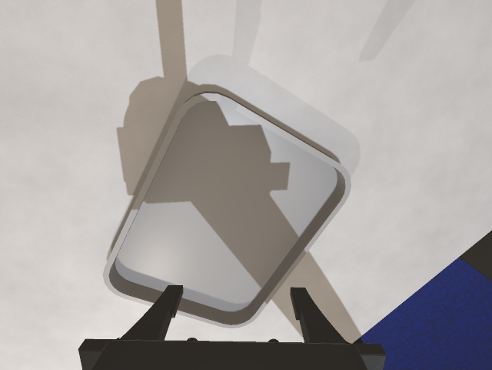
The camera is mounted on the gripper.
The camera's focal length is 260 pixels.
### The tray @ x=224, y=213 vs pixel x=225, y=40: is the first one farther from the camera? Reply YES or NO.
YES.

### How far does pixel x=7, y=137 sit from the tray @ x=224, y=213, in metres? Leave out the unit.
0.187

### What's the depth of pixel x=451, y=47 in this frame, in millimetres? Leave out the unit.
219

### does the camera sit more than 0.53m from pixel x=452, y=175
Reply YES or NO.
NO.

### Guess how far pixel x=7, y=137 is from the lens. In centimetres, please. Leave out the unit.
20.7

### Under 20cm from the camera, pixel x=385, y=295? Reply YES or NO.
NO.

